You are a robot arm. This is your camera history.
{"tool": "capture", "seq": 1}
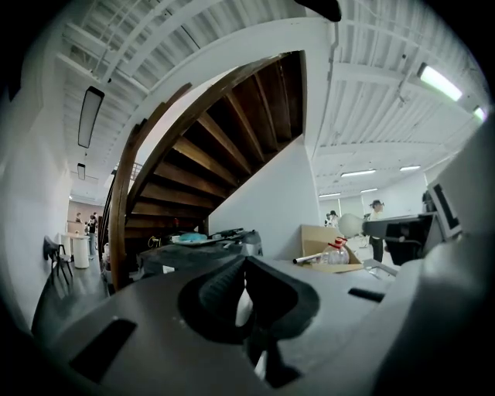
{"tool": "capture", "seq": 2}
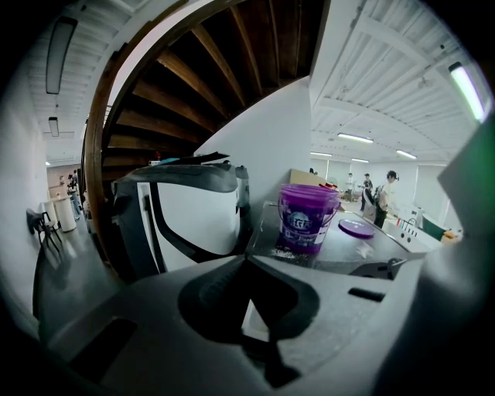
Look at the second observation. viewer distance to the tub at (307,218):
25.2 cm
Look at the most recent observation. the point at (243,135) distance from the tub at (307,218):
152.1 cm
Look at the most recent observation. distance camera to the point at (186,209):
39.9 cm
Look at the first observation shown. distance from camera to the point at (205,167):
109.8 cm
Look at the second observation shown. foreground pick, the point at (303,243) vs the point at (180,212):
The point at (303,243)
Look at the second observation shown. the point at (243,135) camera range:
146.3 cm
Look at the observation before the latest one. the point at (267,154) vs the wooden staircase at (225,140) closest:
The wooden staircase at (225,140)
